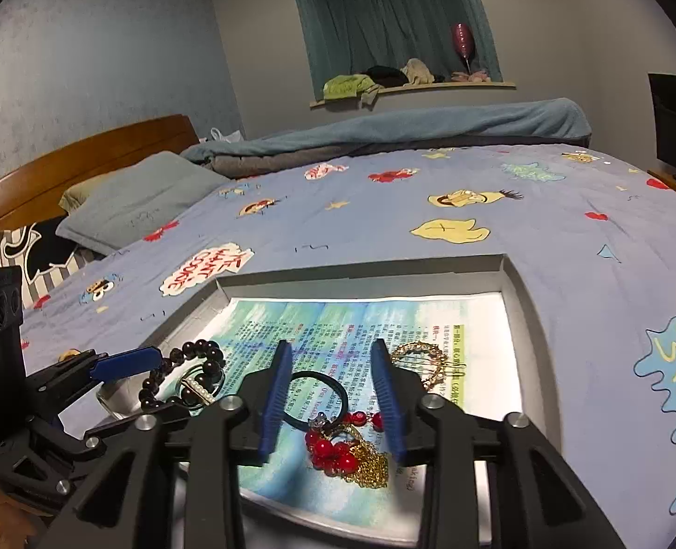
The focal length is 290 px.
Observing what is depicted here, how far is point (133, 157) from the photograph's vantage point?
1142mm

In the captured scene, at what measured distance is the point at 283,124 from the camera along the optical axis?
2159 mm

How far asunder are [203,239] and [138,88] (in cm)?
152.9

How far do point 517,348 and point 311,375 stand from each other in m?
0.138

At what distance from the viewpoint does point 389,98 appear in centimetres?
186.9

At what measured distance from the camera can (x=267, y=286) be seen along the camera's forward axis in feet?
0.929

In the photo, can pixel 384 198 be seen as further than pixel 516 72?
No

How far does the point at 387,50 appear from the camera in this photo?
6.765 feet

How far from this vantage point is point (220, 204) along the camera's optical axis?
0.820 m

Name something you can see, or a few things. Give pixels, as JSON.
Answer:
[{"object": "hair tie", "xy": [316, 400]}]

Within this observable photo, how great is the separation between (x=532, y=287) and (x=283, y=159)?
1103 mm

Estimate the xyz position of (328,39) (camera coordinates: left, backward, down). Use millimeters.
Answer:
(64, -1864, -2040)

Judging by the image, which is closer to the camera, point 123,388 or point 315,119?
point 123,388

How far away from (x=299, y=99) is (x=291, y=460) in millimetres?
2439

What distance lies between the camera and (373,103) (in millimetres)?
1914

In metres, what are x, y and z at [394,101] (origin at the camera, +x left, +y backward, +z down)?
(-0.440, -1.866, -1.316)

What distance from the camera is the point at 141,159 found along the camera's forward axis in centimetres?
119.1

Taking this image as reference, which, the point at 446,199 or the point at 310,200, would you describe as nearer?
the point at 446,199
